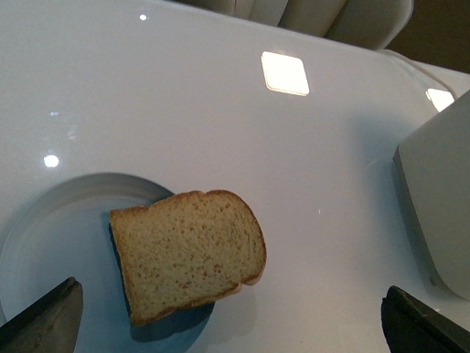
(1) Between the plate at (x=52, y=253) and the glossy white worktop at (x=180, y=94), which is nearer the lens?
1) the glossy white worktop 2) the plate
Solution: 2) the plate
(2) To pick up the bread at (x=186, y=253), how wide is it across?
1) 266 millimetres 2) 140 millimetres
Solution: 2) 140 millimetres
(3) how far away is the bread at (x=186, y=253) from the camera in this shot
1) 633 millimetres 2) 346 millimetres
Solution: 2) 346 millimetres
